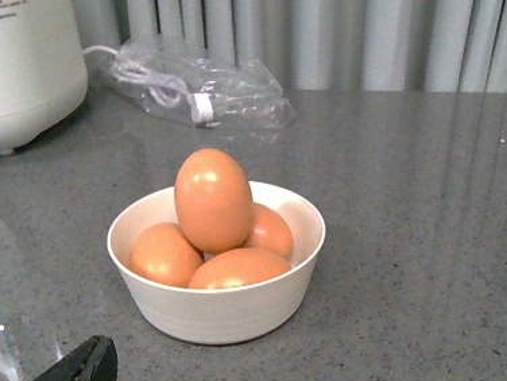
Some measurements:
how far is the white bowl at <220, 315> away from the gripper tips
In inches, please.
6.6 inches in a straight line.
